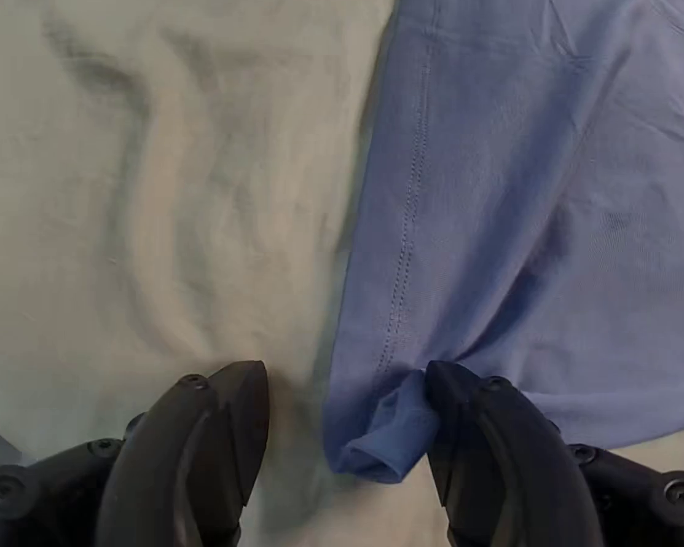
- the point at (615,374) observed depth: 12.1 cm
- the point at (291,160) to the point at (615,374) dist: 16.4 cm
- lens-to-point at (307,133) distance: 11.9 cm
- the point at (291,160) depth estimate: 11.7 cm
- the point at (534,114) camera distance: 12.7 cm
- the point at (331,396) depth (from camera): 11.1 cm
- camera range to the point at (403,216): 11.8 cm
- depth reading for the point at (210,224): 11.3 cm
